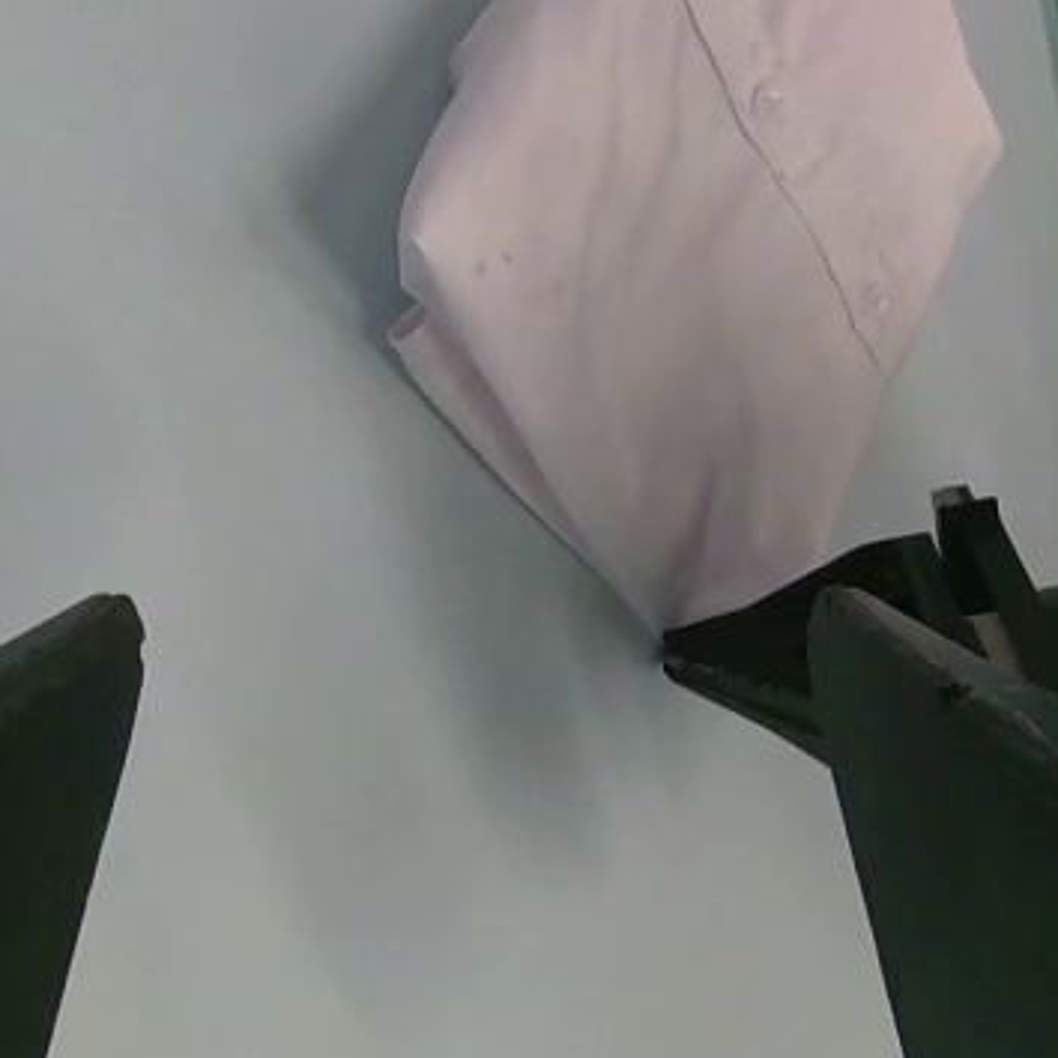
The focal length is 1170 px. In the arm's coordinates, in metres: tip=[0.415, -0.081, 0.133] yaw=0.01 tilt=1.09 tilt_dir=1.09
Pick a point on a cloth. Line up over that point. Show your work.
Cloth: at (706, 159)
Where the gripper would land: (77, 580)
Gap right in the picture ~ 0.183 m
Gap up in the picture ~ 0.117 m
Picture right, in the arm's axes = (cos(yaw), sin(yaw)) = (cos(0.01), sin(0.01)) = (1.000, 0.010)
Picture up, in the arm's axes = (-sin(yaw), cos(yaw)) = (-0.010, 1.000)
Move = gap right * picture right + gap up * picture up = 0.183 * (1.000, 0.010) + 0.117 * (-0.010, 1.000) = (0.182, 0.119) m
Target = tip + move = (0.415, -0.081) + (0.182, 0.119) = (0.597, 0.038) m
Length of the move = sqrt(0.182**2 + 0.119**2) = 0.217 m
Lined up before moving (within 0.02 m)? 0.217 >= 0.02, so no
